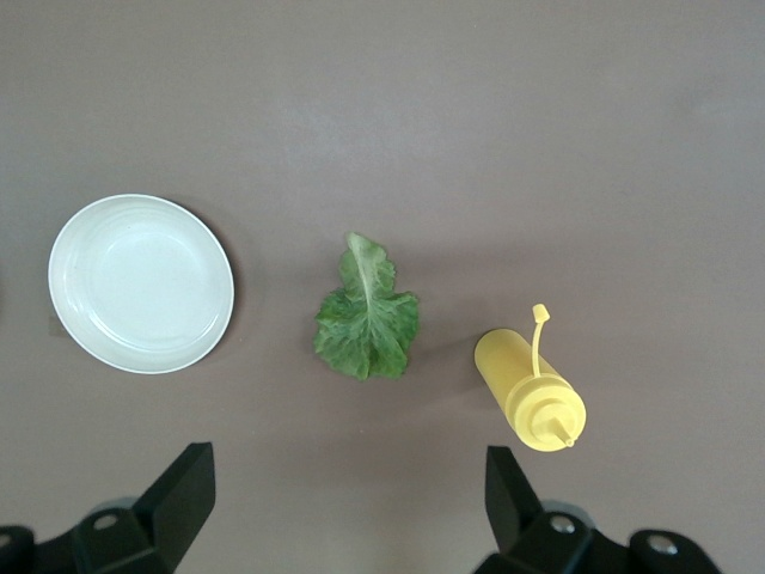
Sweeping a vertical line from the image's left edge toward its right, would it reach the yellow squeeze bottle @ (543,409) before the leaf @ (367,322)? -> No.
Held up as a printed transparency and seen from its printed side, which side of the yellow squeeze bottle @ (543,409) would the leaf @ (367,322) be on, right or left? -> Left.
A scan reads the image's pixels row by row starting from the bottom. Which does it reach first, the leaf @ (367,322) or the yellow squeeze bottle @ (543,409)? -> The yellow squeeze bottle.
